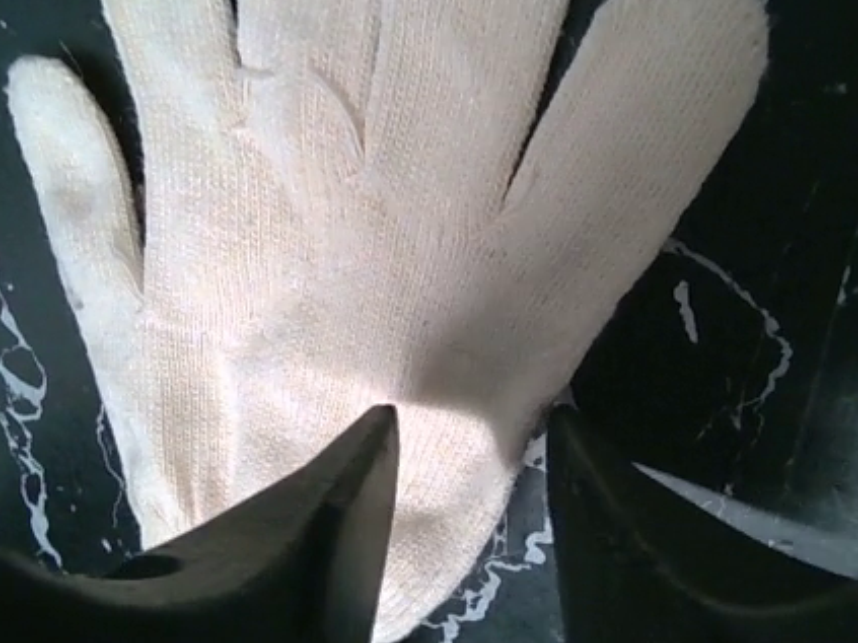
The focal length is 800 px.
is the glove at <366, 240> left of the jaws yes
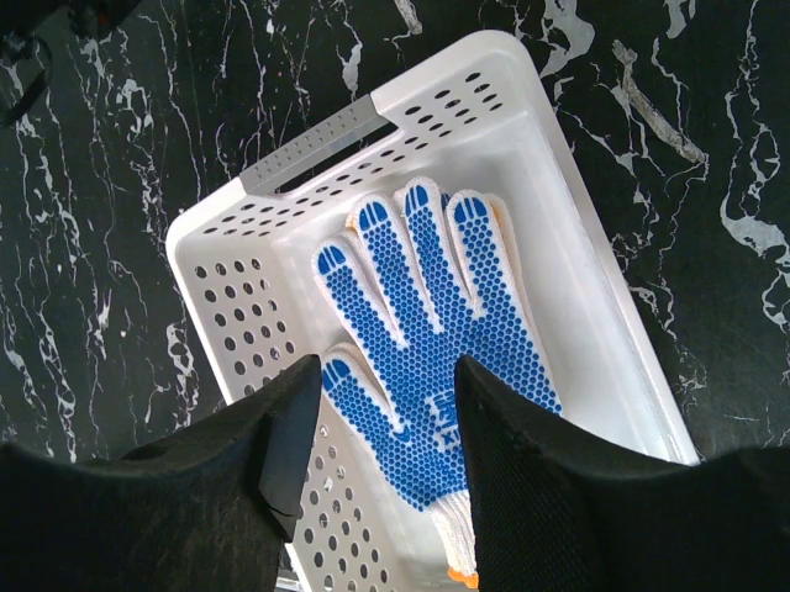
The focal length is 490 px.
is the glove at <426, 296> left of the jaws no
